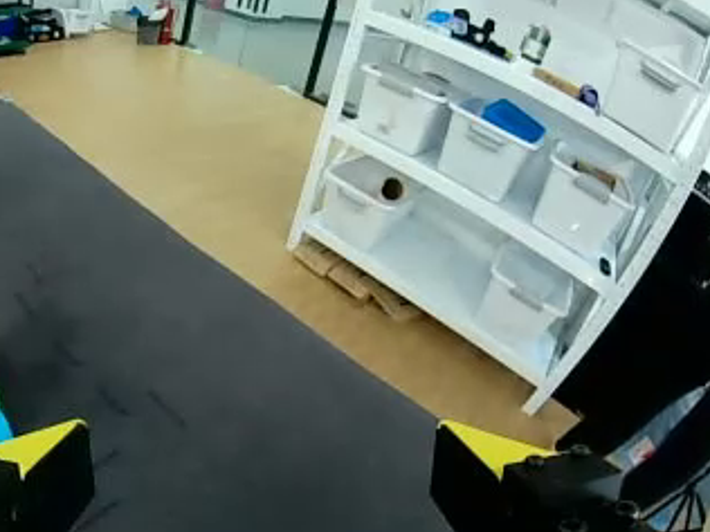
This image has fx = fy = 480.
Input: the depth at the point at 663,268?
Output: 1.32 metres.
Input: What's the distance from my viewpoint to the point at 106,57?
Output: 3.16 metres.
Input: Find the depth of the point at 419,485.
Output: 0.39 metres.
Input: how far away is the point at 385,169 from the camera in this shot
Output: 1.64 metres.
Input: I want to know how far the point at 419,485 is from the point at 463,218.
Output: 1.68 metres.
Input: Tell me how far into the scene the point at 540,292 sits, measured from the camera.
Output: 1.53 metres.
